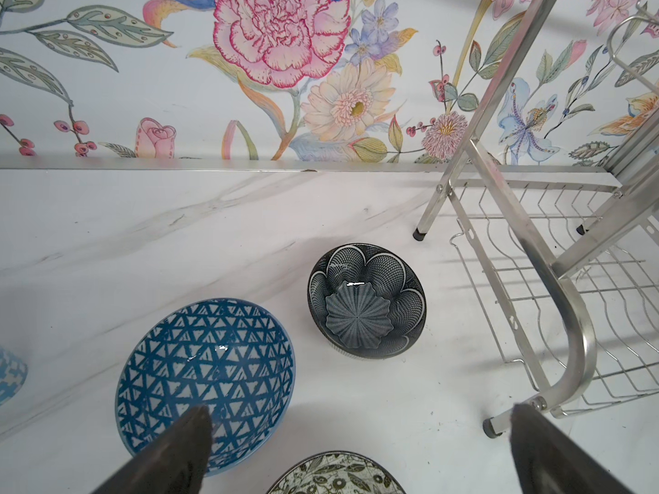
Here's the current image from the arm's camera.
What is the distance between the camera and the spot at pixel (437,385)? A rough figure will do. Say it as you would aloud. Thirty-one centimetres.
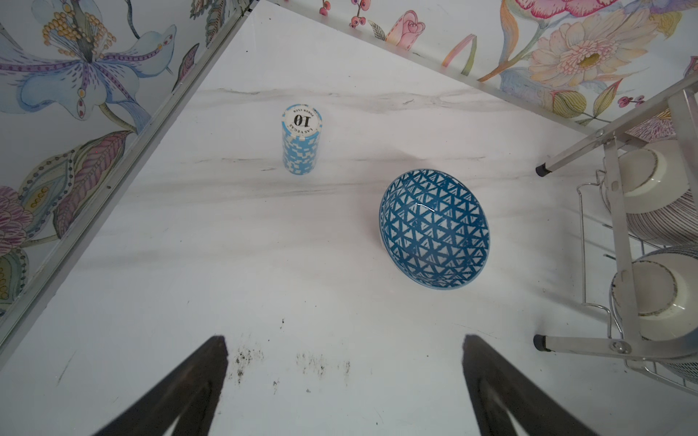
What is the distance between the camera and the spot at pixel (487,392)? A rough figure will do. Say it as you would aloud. Eight centimetres.
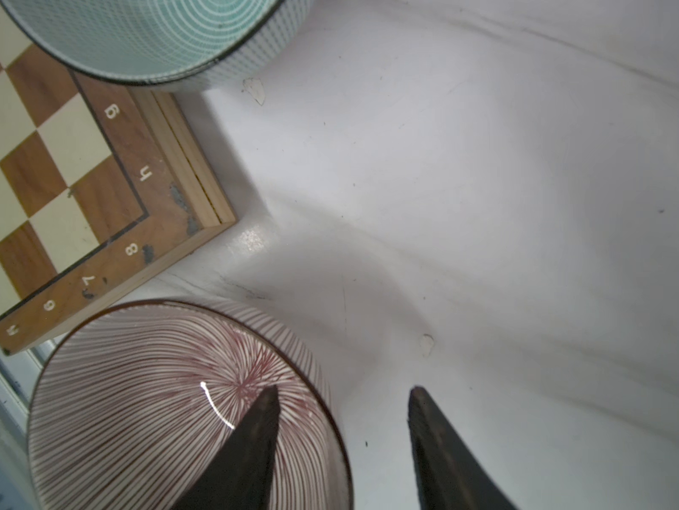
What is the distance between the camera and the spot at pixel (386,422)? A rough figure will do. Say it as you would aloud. Fifteen centimetres.
